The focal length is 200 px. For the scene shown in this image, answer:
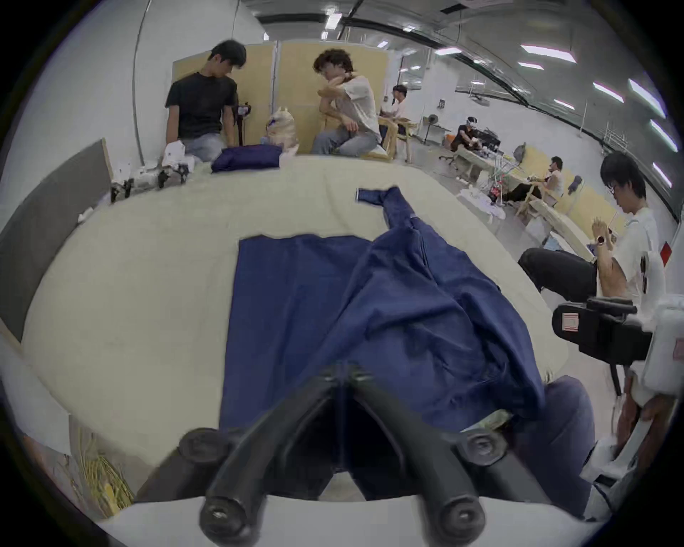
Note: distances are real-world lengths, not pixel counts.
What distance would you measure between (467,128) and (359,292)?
16.649 ft

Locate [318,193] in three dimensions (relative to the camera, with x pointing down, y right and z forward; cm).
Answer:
(-25.0, -7.4, 59.4)

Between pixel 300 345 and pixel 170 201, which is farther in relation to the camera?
pixel 170 201

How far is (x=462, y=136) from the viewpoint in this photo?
3.22m

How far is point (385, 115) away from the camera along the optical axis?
8.217 feet

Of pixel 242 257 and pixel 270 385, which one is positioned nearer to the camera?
pixel 270 385

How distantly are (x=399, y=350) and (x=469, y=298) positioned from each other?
0.16 meters

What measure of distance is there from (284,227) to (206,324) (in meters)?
0.28

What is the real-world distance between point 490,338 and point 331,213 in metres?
0.46

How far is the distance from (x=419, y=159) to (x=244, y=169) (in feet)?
12.56

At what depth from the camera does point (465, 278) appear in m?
0.35

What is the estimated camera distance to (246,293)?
31.2 centimetres

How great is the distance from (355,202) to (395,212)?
0.14m

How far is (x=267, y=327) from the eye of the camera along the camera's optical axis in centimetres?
27.2

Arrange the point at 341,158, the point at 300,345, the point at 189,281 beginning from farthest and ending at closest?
the point at 341,158, the point at 189,281, the point at 300,345

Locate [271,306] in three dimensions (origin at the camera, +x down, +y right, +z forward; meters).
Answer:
(0.050, -0.109, 0.298)

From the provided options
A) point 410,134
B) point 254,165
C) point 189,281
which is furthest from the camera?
point 410,134

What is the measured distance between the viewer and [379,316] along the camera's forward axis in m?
0.29

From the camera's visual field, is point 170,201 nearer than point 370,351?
No

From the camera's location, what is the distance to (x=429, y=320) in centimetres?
30.2

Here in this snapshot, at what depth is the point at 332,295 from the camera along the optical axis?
324 mm

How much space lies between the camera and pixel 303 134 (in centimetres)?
159.3

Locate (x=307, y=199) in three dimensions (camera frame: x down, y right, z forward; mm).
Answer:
(-218, -102, 561)
